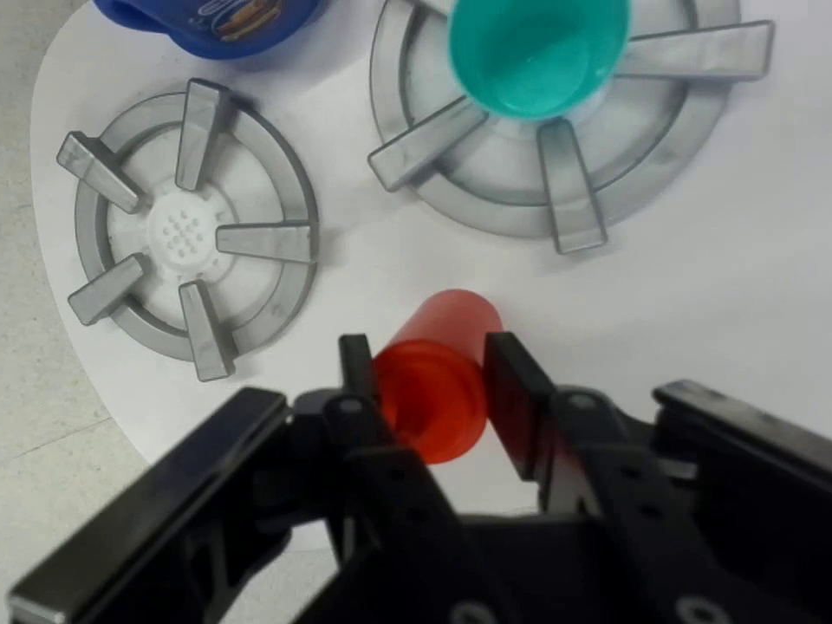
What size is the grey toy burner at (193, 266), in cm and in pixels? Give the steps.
Actual size ≈ 13.7 cm
Opposite edges: (179, 92), (203, 381)
Size in the image = sqrt((203 - 179)^2 + (381 - 92)^2) = 290 px
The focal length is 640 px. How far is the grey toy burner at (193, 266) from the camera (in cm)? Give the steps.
Distance = focal length * actual size / size in the image = 640 * 13.7 / 290 = 30.2 cm
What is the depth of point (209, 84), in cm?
27.6
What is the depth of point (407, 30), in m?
0.26
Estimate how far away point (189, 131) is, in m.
0.28
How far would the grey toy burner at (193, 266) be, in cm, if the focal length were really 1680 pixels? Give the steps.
Distance = focal length * actual size / size in the image = 1680 * 13.7 / 290 = 79.4 cm
